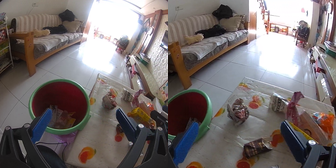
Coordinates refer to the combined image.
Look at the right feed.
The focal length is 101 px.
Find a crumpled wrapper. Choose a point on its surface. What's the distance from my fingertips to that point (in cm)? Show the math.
Where the fingertips would meet: at (240, 120), depth: about 12.9 cm
Crumpled wrapper: at (238, 113), depth: about 31.4 cm
Ahead = object depth - fingertip depth = 31.4 - 12.9 = 18.5 cm
Right of the fingertips: about -0.6 cm
Down from the fingertips: about 2.8 cm
Distance = sqrt(ahead^2 + right^2 + down^2) = sqrt(18.5^2 + (-0.6)^2 + 2.8^2) = 18.7 cm
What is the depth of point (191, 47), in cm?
117.2
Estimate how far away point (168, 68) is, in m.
1.25
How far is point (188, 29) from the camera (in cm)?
126.3
